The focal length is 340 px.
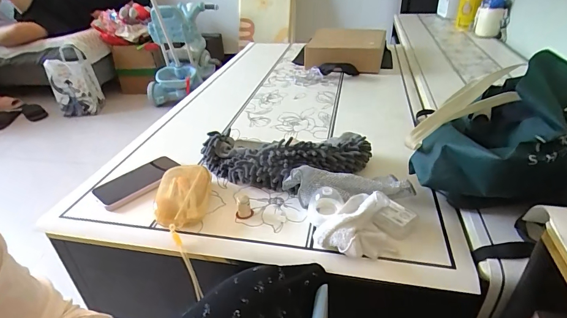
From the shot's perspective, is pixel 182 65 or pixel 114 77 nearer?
pixel 182 65

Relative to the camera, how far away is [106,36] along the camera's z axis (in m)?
2.215

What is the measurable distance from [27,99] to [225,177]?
7.443 feet

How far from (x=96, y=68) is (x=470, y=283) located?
253.0 centimetres

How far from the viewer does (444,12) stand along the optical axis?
208.1 cm

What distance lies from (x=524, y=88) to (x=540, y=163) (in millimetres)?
112

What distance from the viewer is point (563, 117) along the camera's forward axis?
476 millimetres

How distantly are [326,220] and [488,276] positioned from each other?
23.0cm

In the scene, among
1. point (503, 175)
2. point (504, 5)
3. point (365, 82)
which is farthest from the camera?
point (504, 5)

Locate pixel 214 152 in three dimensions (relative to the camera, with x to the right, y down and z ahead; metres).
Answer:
(-0.139, -0.013, 0.681)

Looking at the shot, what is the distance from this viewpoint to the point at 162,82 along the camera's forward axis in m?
2.032

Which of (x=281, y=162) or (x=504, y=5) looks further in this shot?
(x=504, y=5)

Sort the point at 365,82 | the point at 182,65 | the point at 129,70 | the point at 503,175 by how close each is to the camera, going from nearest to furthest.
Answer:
the point at 503,175 → the point at 365,82 → the point at 182,65 → the point at 129,70

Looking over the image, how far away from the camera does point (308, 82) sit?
1123mm

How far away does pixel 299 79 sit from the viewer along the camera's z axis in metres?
1.135

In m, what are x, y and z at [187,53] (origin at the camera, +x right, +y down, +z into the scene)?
(-0.571, -0.629, 2.036)

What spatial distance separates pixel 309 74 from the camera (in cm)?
121.2

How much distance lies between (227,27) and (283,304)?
2562 millimetres

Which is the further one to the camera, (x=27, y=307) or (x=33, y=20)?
(x=33, y=20)

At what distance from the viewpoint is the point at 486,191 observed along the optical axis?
18.70 inches

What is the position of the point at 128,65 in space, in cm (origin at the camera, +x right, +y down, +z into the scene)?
(-103.3, -62.4, 228.4)

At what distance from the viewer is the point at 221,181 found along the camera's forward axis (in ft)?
2.208

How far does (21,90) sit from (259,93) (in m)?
2.054
